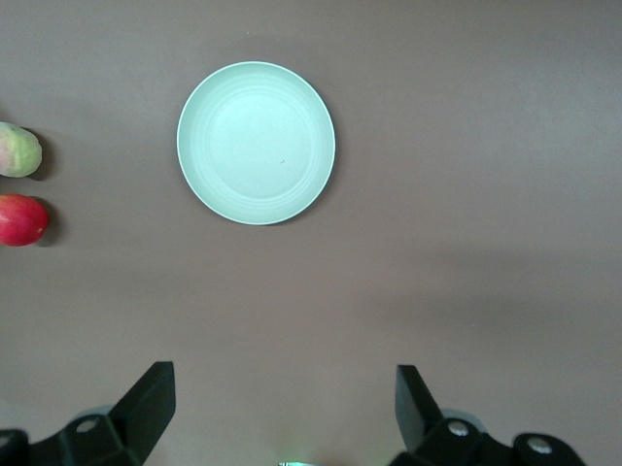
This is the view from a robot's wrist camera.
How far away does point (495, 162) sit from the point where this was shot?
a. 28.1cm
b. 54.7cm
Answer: b.
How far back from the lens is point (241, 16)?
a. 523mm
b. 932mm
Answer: a.
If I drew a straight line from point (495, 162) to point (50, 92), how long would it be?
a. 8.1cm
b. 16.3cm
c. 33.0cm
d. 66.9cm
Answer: d.
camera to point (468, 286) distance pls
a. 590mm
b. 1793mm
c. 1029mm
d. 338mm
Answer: a.
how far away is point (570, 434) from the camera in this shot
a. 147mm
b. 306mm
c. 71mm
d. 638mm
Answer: d.
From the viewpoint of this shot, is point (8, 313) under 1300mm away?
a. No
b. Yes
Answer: b.
